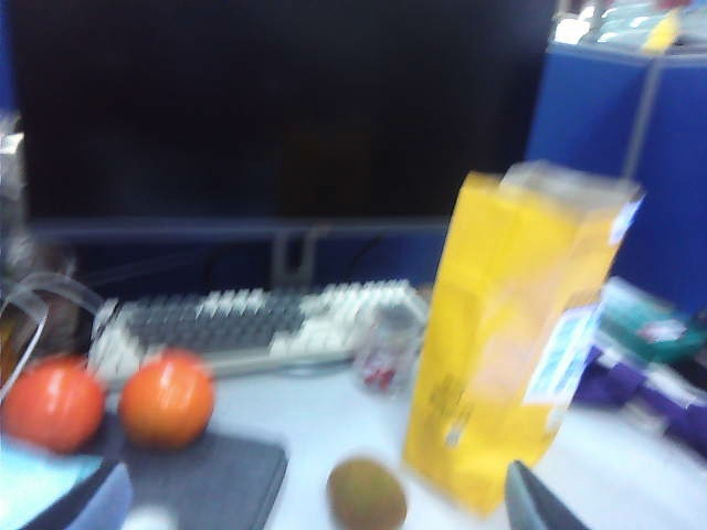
### Please say distance from gripper finger tip until the kiwifruit seen at <365, 493>. Answer in centimeters. Answer in JSON.
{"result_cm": 33.1}

### How big is the gap between the gripper tips and the bag seen at <514, 332>, in centimeters? Answer in JSON.
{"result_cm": 31.5}

